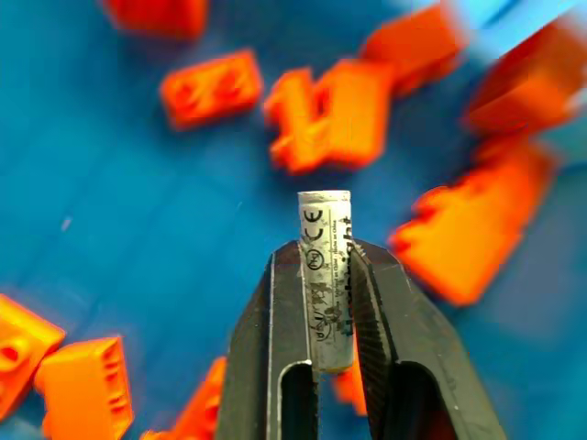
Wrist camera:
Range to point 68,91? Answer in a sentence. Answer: The photo places point 68,91 at a depth of 0.136 meters.
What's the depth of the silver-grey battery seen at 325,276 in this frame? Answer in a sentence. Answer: The silver-grey battery seen at 325,276 appears at a camera distance of 0.092 meters.
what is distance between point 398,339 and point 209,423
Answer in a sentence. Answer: In the real scene, point 398,339 and point 209,423 are separated by 0.097 meters, point to point.
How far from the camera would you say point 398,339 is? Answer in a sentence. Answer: The camera sees point 398,339 at a depth of 0.061 meters.
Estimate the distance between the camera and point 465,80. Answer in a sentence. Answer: The photo places point 465,80 at a depth of 0.153 meters.
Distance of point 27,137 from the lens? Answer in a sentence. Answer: In camera coordinates, point 27,137 has a depth of 0.135 meters.
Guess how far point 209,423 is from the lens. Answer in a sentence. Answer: The distance from the camera to point 209,423 is 0.128 meters.
